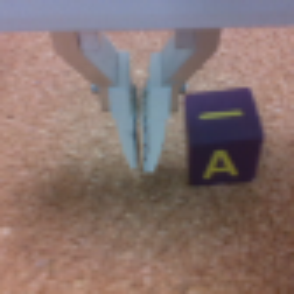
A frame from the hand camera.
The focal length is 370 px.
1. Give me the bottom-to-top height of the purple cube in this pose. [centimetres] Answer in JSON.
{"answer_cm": 3.6}
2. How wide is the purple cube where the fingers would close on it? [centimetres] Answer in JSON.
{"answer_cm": 3.3}
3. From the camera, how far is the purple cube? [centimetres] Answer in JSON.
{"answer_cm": 17.2}
